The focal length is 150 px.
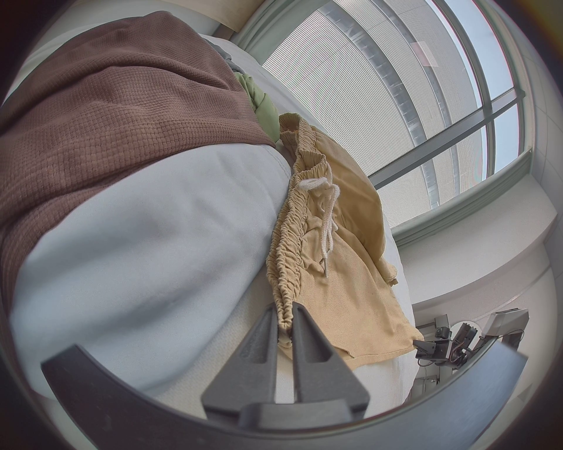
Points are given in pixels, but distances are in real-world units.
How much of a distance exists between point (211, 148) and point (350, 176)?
0.18 meters

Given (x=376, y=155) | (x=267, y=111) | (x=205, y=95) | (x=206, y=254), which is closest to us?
(x=206, y=254)

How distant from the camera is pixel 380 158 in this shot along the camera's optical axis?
3.856 feet

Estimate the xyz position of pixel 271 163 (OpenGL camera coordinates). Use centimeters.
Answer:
(-0.9, 5.6, -13.3)

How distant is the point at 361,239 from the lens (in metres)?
0.25

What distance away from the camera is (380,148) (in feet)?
3.63

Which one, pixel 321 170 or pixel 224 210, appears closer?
pixel 224 210

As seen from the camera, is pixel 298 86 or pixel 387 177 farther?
pixel 387 177

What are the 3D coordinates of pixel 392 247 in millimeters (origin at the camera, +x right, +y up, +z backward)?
(699, -137, -821)

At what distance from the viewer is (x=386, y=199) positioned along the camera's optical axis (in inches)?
53.80

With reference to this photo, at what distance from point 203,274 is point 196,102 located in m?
0.12

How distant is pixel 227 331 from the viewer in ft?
0.27

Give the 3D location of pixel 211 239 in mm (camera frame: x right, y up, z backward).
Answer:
(-35, -7, -73)

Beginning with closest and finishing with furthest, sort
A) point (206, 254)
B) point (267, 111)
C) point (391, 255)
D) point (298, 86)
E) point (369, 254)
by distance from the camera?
point (206, 254)
point (267, 111)
point (369, 254)
point (391, 255)
point (298, 86)

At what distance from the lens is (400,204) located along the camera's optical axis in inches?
54.13

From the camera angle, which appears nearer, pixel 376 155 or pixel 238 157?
pixel 238 157

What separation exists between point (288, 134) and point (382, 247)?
25.7 centimetres

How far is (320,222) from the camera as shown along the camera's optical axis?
0.494 feet

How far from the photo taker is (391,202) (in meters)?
1.38

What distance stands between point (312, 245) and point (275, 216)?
4.6 cm

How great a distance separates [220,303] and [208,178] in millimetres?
70

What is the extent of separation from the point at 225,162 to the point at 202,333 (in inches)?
3.90

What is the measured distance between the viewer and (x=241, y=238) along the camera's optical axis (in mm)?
92
